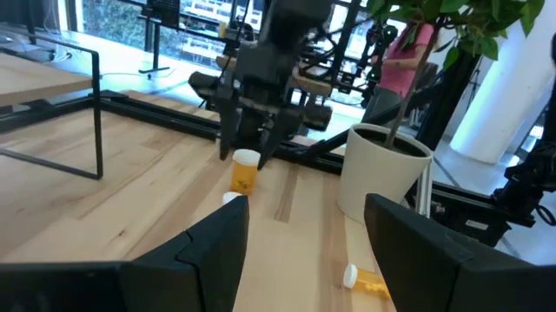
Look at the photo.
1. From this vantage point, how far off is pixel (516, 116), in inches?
131.8 in
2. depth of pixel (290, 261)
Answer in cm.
35.3 cm
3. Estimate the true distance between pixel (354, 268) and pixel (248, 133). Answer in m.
0.370 m
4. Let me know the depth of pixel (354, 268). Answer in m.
0.331 m
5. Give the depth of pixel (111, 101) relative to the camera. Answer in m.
0.647 m
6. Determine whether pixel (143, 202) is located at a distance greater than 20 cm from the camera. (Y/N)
Y
